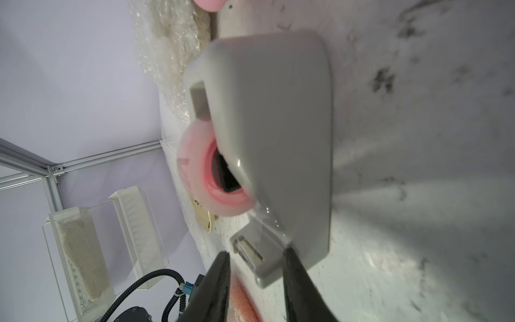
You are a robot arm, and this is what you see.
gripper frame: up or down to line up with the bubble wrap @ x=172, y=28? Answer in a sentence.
In the gripper's own frame, pointing straight at the bubble wrap @ x=172, y=28 requires the gripper to move up.
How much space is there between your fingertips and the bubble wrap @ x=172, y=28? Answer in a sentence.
The fingertips are 16.7 centimetres from the bubble wrap @ x=172, y=28.
